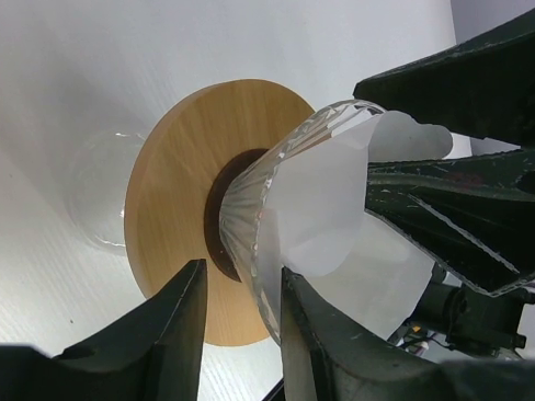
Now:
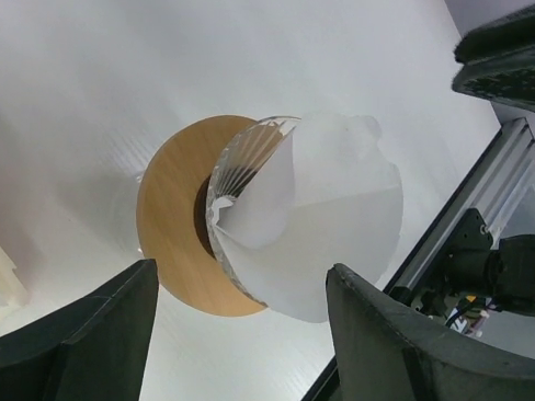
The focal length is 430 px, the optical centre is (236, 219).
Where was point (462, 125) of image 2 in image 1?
hidden
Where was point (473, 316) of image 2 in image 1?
[416, 345]
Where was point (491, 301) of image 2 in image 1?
[444, 338]
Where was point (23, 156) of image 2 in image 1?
out of view
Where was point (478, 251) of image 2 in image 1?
[440, 283]
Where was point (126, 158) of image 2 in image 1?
[98, 111]
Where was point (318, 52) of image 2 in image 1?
[331, 39]
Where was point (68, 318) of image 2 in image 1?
on the gripper
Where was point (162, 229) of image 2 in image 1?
[160, 222]
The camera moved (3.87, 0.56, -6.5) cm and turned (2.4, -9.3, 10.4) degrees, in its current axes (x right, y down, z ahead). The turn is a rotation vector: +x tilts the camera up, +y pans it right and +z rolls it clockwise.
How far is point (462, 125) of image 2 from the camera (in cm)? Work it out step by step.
Same point in image 1: hidden, so can't triangulate
Depth by eye ≈ 61.7 cm
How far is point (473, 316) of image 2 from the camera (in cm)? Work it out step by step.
Same point in image 1: (416, 345)
Lens distortion: small
With the camera's turn undone = (416, 345) rotated by (-2.4, 9.3, -10.4) degrees = (532, 332)
Shift in x = 532 - 473 = 59 px
Pixels from centre = 532 - 236 = 296 px
Depth = (focal length × move right - pixels from centre × move ahead) / shift = (430 × 3.87 - 296 × (-6.5)) / 59 = (1664.1 - (-1924)) / 59 = 3588.1 / 59 = 60.8 cm
